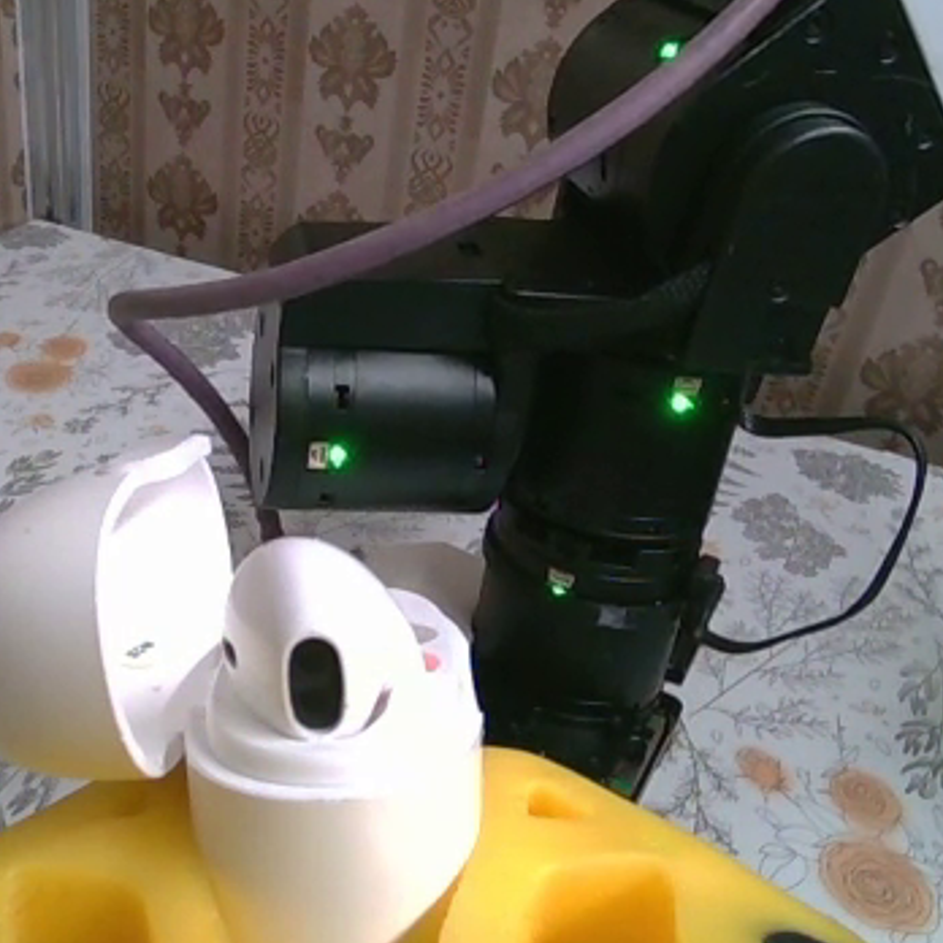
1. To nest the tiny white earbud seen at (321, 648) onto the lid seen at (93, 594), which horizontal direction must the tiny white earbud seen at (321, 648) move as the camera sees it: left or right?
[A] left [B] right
[A]
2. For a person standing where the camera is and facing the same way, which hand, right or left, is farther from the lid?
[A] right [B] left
[A]
